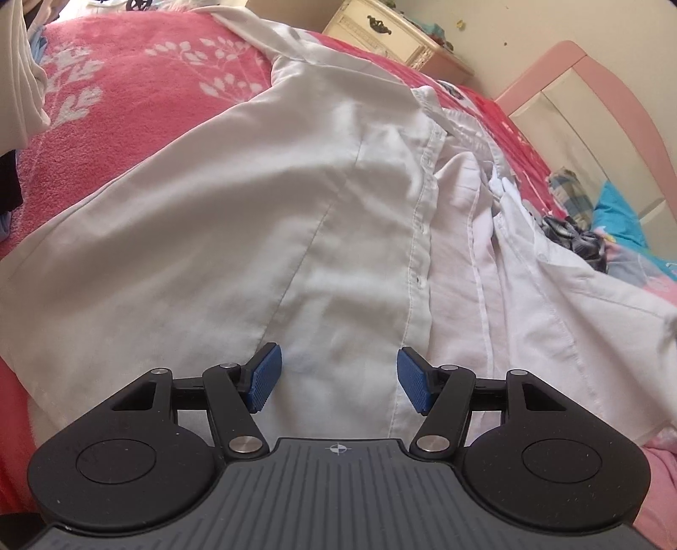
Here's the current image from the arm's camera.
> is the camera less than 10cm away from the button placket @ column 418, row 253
No.
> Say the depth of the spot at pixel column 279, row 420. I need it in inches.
Roughly 6in.
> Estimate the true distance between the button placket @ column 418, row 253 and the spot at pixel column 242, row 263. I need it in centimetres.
It comes to 16cm.
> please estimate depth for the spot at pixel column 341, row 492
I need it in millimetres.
The spot at pixel column 341, row 492 sits about 47mm away.
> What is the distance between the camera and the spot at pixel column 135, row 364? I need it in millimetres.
117mm.
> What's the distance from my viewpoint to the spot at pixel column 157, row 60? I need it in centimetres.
The spot at pixel column 157, row 60 sits about 20cm away.
